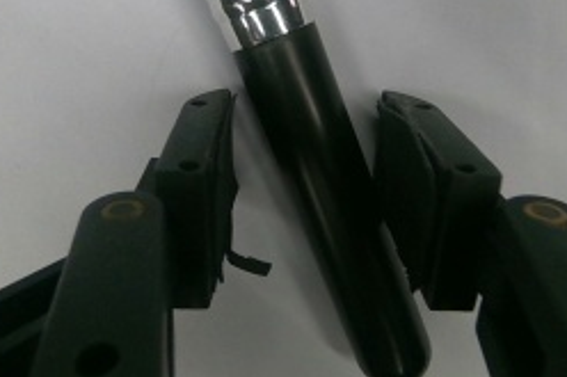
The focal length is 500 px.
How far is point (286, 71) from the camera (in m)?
0.085
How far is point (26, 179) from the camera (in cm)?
10.9
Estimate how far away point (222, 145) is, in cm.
8.1
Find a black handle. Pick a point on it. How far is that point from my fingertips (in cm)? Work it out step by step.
Where the fingertips would meet: at (306, 149), depth ≈ 11.2 cm
Black handle: at (286, 69), depth ≈ 8.6 cm
Ahead = object depth - fingertip depth = 8.6 - 11.2 = -2.6 cm
Right of the fingertips ≈ -0.5 cm
Down from the fingertips ≈ -1.5 cm
Total distance = sqrt(ahead^2 + right^2 + down^2) = sqrt((-2.6)^2 + (-0.5)^2 + (-1.5)^2) = 3.0 cm
